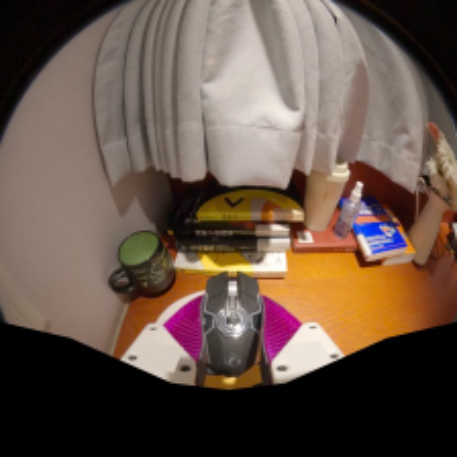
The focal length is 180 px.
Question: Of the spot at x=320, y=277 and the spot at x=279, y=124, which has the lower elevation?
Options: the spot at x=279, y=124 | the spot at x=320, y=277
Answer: the spot at x=320, y=277

